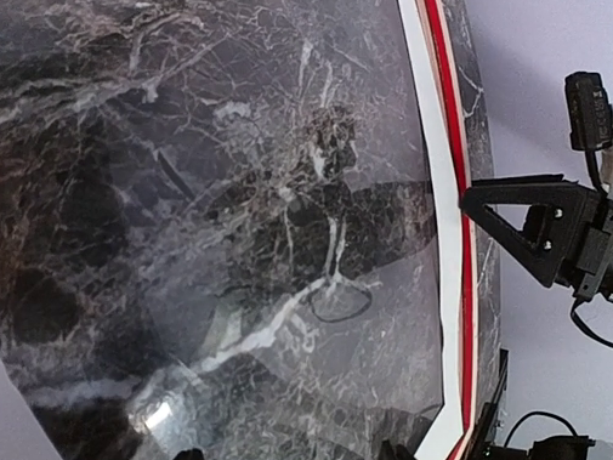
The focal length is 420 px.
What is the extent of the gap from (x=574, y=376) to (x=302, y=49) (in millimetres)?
668

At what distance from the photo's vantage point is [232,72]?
0.12m

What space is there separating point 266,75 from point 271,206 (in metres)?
0.05

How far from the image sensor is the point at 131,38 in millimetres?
94

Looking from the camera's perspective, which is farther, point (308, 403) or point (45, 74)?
point (308, 403)

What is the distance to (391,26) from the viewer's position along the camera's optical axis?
231 millimetres

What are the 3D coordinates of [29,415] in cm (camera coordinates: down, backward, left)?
(4.0, -7.0, 6.0)

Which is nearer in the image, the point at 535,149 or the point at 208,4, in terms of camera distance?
the point at 208,4

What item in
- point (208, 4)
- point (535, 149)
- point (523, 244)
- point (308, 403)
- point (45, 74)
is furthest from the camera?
point (535, 149)

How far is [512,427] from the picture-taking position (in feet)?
2.09

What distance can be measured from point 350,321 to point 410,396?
10.4 cm

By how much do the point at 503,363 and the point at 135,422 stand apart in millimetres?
632

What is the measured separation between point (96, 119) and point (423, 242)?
21.2 centimetres

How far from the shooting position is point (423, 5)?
0.28m

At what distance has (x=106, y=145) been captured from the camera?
9.0 cm

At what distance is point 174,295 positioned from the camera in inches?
4.17

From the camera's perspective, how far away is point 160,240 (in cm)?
10.3

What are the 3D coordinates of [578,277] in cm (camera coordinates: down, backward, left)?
(2.8, -22.1, -17.0)

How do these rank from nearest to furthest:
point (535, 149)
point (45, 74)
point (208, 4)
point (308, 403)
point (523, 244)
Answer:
point (45, 74) < point (208, 4) < point (308, 403) < point (523, 244) < point (535, 149)

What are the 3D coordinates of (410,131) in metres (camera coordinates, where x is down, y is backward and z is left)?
(-0.060, -0.245, -0.064)

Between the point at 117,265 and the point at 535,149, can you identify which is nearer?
the point at 117,265

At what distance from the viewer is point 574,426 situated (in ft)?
1.86

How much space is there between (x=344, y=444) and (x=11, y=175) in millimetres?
176
